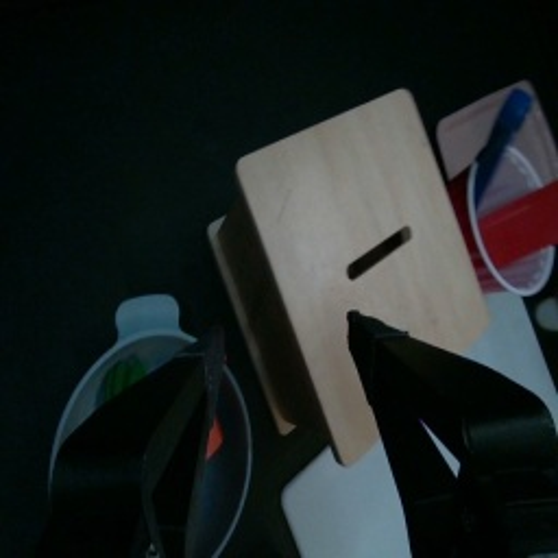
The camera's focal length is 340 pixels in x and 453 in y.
Checking: how far is point [286, 110] from my camera right now?
1. 50 cm
2. 32 cm
2
Measure how far point [286, 110] and point [177, 260] are from each other.
1. 15 cm
2. 10 cm
1
the depth at point [134, 68]?
1. 12 cm
2. 18 cm
3. 41 cm
4. 27 cm
4
Estimate the camera's range to point [9, 382].
1. 45 cm
2. 98 cm
3. 21 cm
3
From the viewpoint of this shot, is point [251, 18] under 15 cm away?
1. Yes
2. No
2
